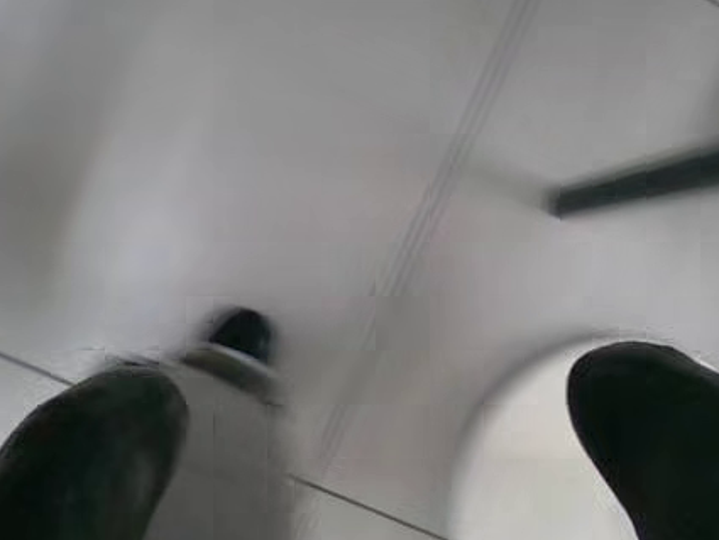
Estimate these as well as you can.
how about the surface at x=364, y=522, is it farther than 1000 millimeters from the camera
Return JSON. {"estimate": false}
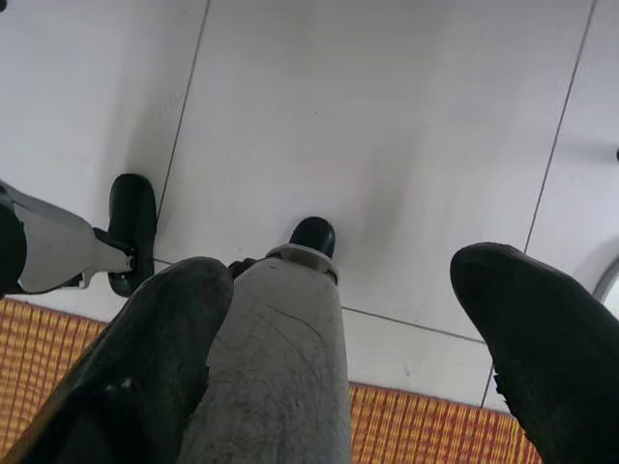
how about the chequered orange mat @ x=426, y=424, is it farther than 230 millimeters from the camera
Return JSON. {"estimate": true}
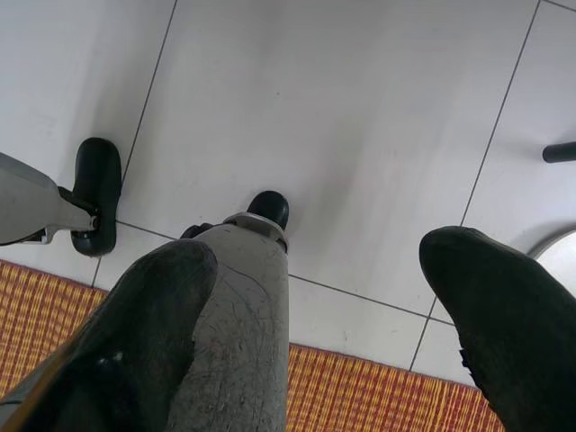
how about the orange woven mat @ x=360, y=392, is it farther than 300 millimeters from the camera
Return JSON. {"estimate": true}
